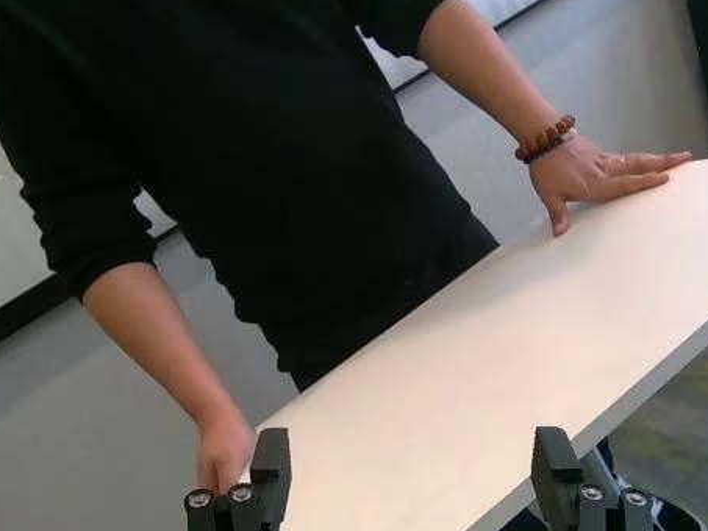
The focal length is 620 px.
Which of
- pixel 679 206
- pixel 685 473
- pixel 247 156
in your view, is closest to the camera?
pixel 679 206

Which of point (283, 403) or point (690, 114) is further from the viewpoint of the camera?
point (690, 114)

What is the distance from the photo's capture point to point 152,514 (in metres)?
1.361

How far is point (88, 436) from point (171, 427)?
0.555 feet

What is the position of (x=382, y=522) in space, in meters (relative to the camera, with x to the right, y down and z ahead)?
(0.020, 0.178, 0.417)

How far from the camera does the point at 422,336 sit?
0.687 m

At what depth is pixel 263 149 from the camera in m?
0.727

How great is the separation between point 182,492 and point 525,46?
1.358 meters

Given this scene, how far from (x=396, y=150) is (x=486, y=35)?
18.2cm

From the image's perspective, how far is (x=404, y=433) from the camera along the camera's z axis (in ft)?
1.675

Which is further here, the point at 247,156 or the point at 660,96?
the point at 660,96

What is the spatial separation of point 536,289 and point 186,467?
40.80 inches

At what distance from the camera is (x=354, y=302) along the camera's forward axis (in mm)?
833

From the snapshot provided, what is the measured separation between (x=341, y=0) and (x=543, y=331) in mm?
512

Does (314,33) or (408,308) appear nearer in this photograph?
(314,33)

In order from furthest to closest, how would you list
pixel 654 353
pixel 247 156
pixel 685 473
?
pixel 685 473 → pixel 247 156 → pixel 654 353

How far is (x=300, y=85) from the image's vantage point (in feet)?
2.400

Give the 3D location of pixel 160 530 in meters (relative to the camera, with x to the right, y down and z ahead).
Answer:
(-0.438, 0.600, 1.371)

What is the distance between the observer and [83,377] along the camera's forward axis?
1288 mm

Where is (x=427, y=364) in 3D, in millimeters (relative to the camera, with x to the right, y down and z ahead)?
(74, 100, 611)

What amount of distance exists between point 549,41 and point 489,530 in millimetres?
1464

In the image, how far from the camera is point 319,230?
783mm

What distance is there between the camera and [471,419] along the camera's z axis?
1.552 feet
